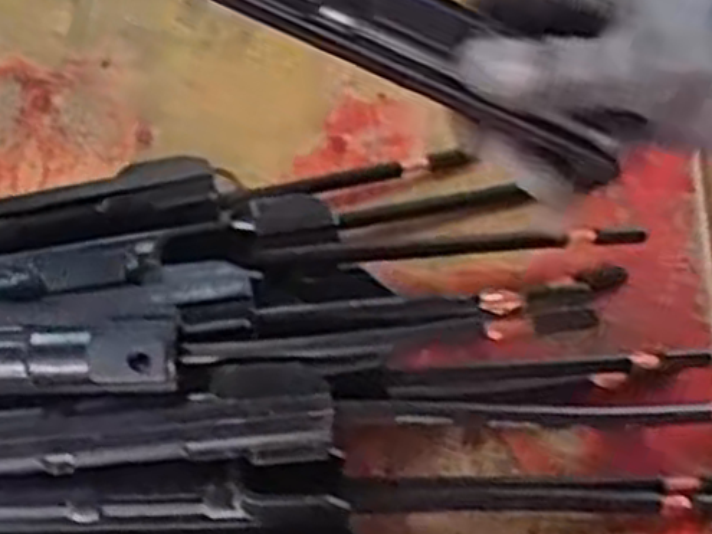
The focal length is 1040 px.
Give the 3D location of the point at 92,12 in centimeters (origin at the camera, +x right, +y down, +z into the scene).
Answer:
(-14.3, -13.8, 55.9)

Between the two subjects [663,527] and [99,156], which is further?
[99,156]

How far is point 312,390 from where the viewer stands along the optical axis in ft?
1.231

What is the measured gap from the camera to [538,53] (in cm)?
33.8

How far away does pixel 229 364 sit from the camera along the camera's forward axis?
375 mm

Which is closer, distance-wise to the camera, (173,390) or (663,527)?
(173,390)

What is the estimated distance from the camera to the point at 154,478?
0.384 m

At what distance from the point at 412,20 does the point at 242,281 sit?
126mm

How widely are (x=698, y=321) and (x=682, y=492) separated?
92 millimetres

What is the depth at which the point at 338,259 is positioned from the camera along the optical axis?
46.3 centimetres

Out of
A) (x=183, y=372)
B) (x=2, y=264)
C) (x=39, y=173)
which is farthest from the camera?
(x=39, y=173)

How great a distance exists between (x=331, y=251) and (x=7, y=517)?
0.588ft

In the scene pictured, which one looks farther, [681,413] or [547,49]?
[681,413]

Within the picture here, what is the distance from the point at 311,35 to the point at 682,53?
4.46 inches

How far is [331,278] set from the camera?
18.15 inches

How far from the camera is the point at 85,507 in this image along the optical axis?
0.377m

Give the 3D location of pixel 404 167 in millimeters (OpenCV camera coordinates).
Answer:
(23, -50, 534)

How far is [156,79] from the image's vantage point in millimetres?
544

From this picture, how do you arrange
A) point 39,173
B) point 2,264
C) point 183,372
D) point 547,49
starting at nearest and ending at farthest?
point 547,49 → point 183,372 → point 2,264 → point 39,173

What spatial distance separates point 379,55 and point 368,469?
18.7 centimetres

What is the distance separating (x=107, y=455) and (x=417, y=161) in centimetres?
23.9

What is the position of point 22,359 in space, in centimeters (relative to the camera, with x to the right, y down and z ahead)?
(-12.1, 3.3, 36.5)

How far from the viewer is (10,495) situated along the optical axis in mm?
376
